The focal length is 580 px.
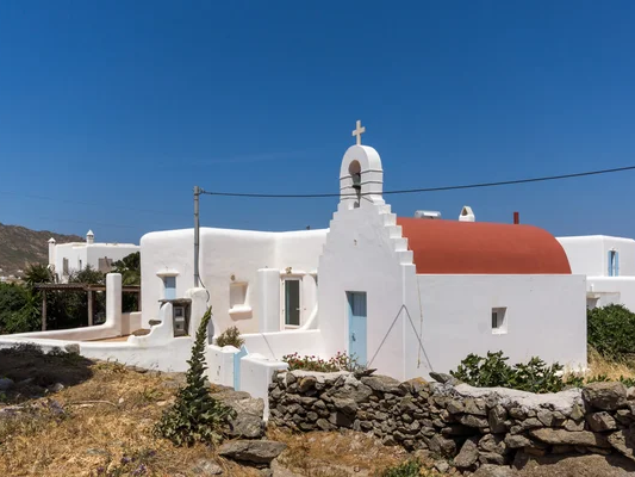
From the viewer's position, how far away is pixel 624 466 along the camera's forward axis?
6930mm

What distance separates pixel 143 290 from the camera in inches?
784

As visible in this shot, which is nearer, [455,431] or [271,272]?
[455,431]

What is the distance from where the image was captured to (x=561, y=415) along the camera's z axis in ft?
24.3

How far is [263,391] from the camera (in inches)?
432

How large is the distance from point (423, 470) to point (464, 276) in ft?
17.2

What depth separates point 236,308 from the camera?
1850 cm

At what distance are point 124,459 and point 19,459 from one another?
1.22m

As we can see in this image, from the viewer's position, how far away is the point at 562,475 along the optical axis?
7.24 metres

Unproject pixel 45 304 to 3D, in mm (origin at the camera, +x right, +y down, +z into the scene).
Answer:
(-9072, 2209, 19406)

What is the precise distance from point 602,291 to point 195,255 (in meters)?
17.5

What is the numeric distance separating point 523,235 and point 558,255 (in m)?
1.07

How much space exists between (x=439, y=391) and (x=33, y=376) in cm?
729

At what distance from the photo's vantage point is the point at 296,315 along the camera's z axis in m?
18.4

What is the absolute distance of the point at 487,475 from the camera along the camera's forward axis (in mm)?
7746

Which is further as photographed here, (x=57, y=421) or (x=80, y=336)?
(x=80, y=336)

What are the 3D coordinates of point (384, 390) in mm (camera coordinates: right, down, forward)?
(1089, 2480, 9455)

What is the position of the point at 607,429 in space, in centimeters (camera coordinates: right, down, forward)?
(354, 234, 706)

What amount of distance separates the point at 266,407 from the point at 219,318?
7.51 meters

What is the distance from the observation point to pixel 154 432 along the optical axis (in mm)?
8051

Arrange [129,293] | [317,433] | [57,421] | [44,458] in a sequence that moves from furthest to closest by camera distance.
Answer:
[129,293] → [317,433] → [57,421] → [44,458]

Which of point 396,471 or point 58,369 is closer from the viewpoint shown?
point 396,471

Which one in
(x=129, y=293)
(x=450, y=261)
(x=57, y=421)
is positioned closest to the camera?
(x=57, y=421)
